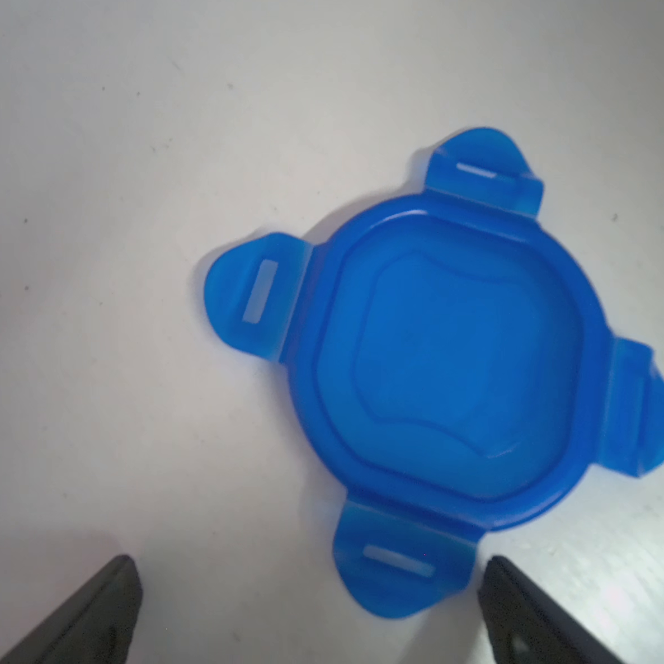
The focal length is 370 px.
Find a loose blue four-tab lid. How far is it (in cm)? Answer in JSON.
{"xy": [451, 370], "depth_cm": 10.1}
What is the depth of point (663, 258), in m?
0.11
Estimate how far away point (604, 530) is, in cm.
9.9
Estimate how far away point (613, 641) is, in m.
0.10
